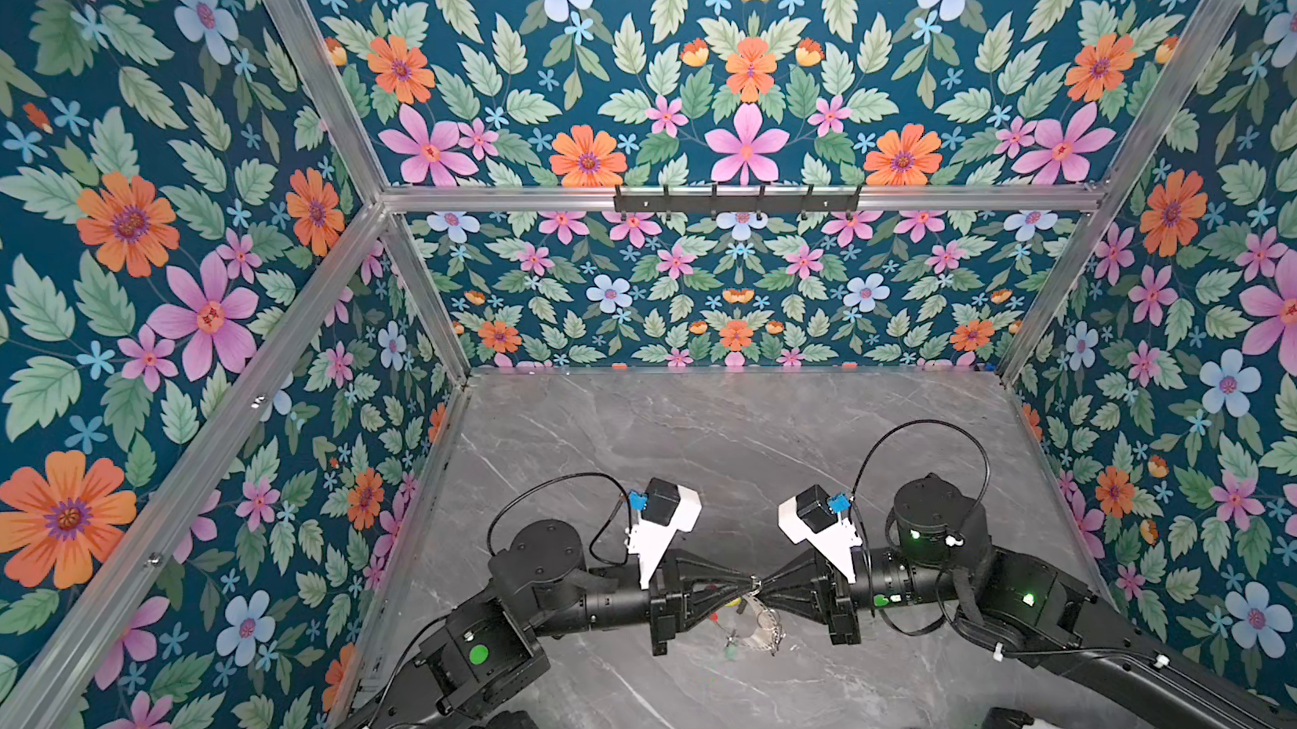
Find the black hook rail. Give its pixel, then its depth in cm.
(712, 201), 93.9 cm
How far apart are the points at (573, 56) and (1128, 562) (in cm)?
115.1
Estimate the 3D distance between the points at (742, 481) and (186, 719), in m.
0.80
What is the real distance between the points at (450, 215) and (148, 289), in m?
0.48
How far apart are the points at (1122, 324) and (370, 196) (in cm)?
124.4
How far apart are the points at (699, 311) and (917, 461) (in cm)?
51.5
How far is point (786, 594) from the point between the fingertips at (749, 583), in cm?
5.7
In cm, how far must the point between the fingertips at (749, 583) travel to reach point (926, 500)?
18.3
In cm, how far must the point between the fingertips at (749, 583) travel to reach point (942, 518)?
19.0
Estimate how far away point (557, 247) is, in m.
1.04
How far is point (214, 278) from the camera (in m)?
0.66
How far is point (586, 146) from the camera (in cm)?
89.5
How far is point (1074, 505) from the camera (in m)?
1.07
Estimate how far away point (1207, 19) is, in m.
0.75
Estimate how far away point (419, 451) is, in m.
1.13
